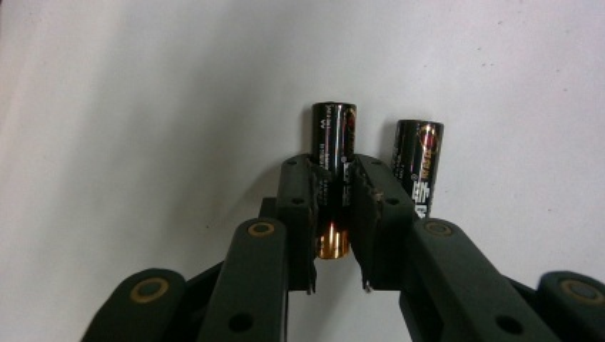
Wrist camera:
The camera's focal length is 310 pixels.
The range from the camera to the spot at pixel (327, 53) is 102 mm.
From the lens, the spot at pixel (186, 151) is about 109 mm away.
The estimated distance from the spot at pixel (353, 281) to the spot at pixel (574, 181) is 82 mm.
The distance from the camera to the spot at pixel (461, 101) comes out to 101 mm.
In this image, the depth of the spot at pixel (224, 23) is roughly 103 mm.
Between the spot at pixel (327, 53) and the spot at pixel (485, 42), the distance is 51 mm.
